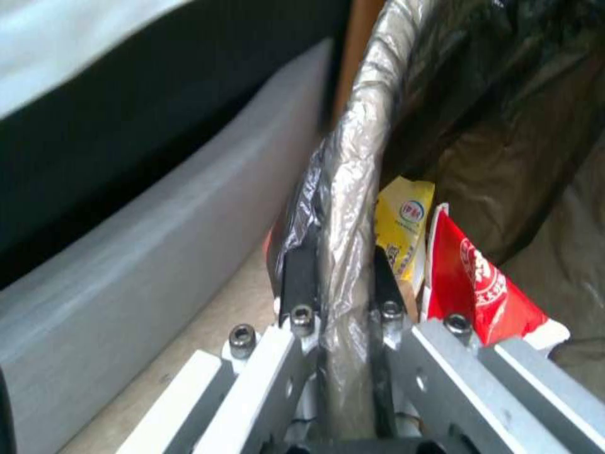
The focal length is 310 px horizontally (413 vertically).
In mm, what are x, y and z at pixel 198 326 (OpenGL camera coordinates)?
(-132, -90, -389)

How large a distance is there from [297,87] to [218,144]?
5.12 inches

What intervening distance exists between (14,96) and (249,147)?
195 mm

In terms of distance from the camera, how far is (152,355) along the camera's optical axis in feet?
1.134

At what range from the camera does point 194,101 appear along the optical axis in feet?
0.943

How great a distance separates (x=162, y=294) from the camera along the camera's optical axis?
12.35 inches

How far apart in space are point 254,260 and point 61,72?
0.935ft

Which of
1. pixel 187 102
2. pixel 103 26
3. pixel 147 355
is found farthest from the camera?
pixel 147 355

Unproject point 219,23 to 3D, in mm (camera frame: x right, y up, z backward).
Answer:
(-74, 137, -272)

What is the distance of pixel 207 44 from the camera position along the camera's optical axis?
271mm

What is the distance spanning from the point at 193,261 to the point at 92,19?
182 millimetres

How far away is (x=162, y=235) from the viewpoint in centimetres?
29.4

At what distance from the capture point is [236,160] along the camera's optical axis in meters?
0.333

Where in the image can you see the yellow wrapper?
(403, 227)

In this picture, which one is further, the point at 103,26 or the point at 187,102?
the point at 187,102

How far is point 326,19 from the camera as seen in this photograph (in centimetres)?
42.3

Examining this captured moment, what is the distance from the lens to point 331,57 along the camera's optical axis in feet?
1.544

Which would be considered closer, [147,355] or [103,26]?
[103,26]
